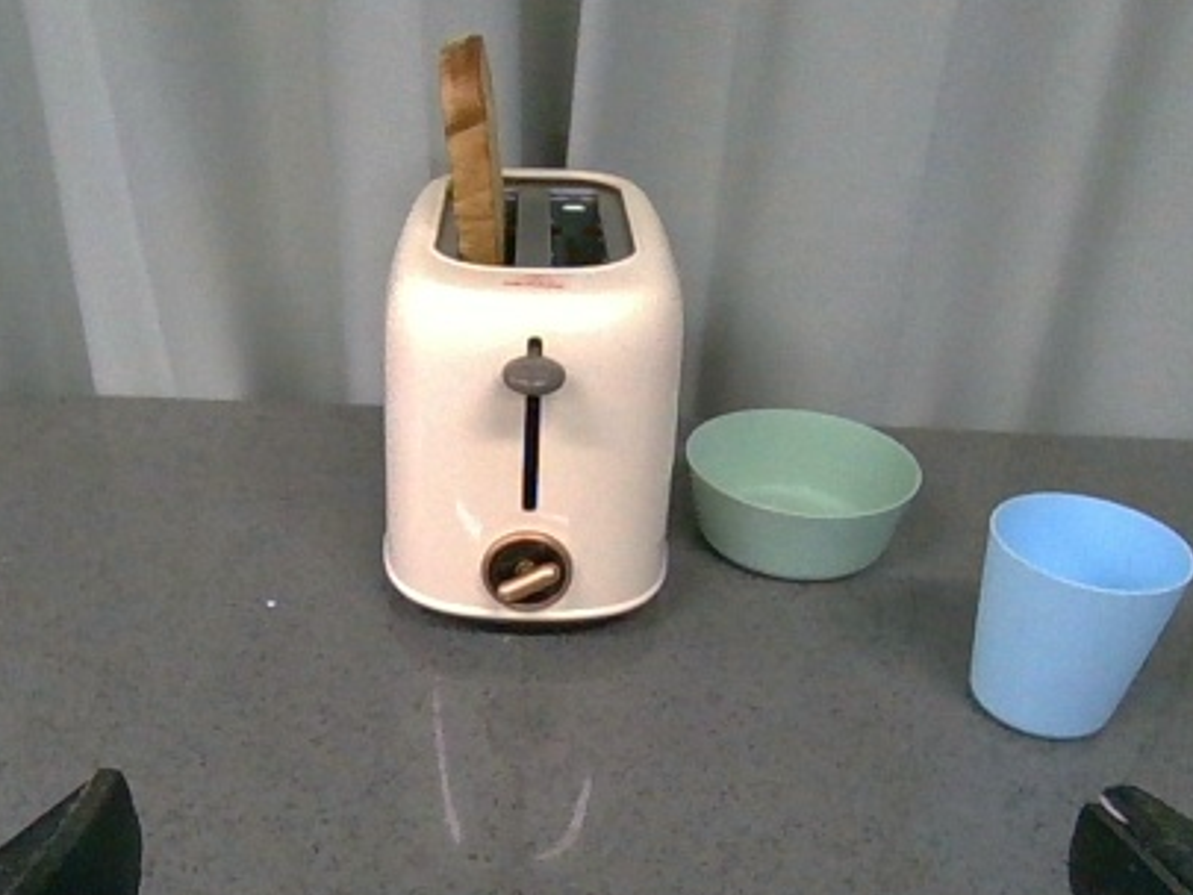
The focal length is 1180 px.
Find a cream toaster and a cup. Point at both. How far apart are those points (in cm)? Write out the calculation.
Cream toaster: at (534, 372), depth ≈ 45.2 cm
Cup: at (1097, 602), depth ≈ 44.8 cm
Offset across the image ≈ 23.3 cm
Depth offset = 45.2 - 44.8 = 0.4 cm
Straight-line distance = sqrt(offset across the image^2 + depth offset^2) = sqrt(23.3^2 + 0.4^2) = 23.3 cm
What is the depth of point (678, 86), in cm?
64.9
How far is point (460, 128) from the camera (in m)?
0.496
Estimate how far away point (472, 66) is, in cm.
49.2
